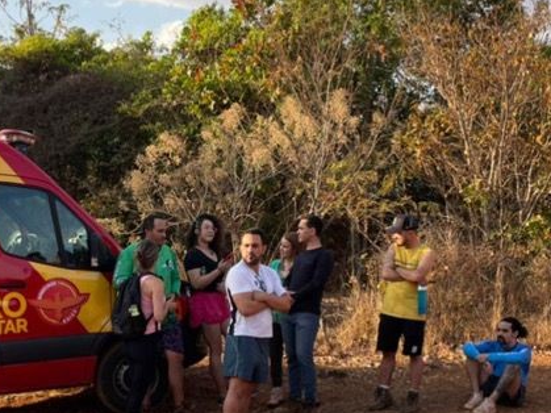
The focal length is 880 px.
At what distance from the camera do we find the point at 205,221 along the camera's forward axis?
7217 mm

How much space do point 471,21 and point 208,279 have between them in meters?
8.52

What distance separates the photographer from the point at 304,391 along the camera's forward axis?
7.05 meters

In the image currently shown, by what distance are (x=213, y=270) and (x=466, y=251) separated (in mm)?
3976

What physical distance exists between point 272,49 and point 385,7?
2.10 m

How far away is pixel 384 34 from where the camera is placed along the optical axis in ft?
45.5

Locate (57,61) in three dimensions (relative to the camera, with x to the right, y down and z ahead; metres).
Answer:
(-4.59, -3.06, 18.91)

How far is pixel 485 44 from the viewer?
10.8 metres

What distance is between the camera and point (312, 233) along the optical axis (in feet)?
22.9

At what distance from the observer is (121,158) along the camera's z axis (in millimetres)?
15319

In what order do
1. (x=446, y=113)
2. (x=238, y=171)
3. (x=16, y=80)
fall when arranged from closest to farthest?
1. (x=446, y=113)
2. (x=238, y=171)
3. (x=16, y=80)

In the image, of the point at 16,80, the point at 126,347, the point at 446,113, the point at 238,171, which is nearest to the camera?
the point at 126,347

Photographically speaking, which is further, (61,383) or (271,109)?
(271,109)

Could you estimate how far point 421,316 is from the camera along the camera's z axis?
22.5 feet

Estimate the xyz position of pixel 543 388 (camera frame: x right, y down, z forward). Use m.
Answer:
(2.39, 1.62, 7.65)

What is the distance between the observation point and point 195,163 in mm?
12686

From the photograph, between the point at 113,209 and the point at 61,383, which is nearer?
the point at 61,383

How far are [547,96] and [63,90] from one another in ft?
30.6

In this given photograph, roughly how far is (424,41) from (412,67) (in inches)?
38.6

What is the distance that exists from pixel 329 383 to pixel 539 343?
2756mm

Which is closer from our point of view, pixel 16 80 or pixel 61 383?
pixel 61 383

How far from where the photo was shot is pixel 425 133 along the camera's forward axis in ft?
36.2

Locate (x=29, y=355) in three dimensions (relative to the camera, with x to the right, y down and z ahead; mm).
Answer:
(-1817, 1107, 6555)
